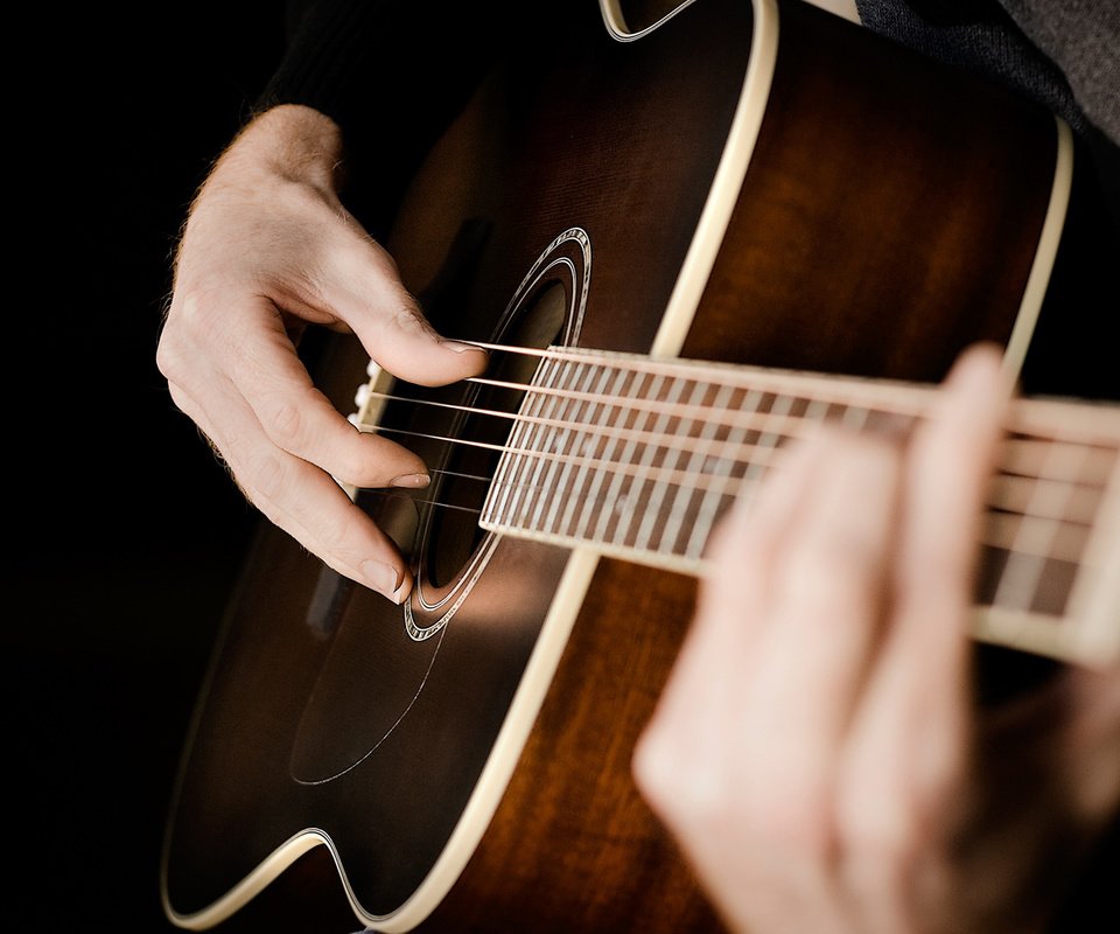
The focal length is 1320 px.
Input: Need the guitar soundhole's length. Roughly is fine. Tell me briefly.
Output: Looks like 100 mm.
